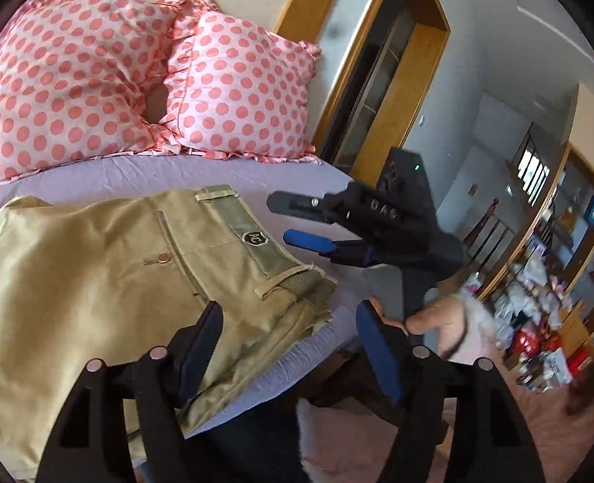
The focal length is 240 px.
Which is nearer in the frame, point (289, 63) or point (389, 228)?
point (389, 228)

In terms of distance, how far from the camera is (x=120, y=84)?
0.304 meters

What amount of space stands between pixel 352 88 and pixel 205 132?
4.426 ft

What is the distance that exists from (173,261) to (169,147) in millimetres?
336

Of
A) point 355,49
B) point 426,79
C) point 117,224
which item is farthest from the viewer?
point 426,79

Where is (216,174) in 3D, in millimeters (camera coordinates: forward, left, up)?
(405, 145, 121)

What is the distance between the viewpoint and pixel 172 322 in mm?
139

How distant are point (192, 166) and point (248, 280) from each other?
317mm

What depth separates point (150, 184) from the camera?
30.1 centimetres

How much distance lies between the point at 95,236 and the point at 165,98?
47.0cm

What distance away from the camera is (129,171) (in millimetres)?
309

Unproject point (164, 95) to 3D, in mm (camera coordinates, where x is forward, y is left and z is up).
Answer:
(437, 317, 356)

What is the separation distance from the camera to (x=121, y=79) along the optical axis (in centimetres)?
30.2

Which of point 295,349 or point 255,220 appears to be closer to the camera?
point 295,349

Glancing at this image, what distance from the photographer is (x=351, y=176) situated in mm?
1848

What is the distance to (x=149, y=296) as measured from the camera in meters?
0.147

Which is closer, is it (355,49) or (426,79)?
(355,49)

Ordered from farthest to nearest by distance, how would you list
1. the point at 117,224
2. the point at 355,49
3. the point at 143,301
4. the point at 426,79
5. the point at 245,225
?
the point at 426,79
the point at 355,49
the point at 245,225
the point at 117,224
the point at 143,301

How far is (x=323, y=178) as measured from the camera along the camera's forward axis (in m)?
0.621

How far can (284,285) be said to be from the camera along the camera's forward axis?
185 millimetres

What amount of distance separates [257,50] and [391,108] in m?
1.499

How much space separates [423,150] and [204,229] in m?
2.390

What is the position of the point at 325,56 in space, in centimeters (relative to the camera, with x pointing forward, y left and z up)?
(68.9, -11.0, 68.1)
